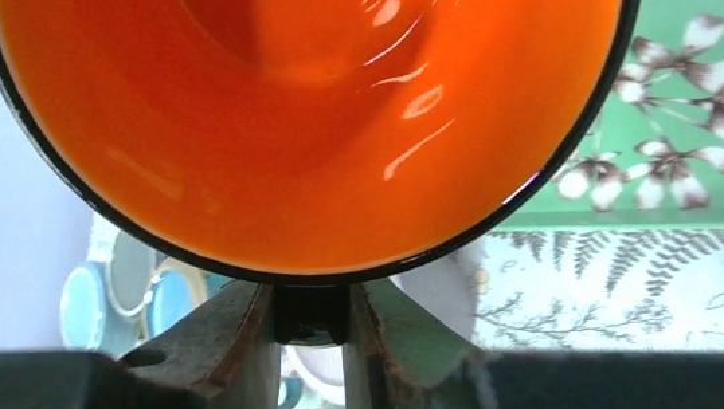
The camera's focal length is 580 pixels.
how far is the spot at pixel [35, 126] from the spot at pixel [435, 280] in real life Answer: 33.9 centimeters.
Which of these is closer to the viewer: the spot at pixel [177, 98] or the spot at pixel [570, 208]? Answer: The spot at pixel [177, 98].
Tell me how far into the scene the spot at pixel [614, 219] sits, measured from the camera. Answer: 32.7 centimeters.
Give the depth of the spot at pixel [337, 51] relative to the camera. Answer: 13.6 centimeters.
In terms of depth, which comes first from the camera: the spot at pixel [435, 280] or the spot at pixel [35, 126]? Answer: The spot at pixel [35, 126].
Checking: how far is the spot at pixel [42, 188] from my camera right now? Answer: 76.0 centimeters.
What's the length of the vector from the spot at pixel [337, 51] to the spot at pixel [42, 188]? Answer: 75.9 centimeters.
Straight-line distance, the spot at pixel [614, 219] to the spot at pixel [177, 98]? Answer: 27.5 centimeters.
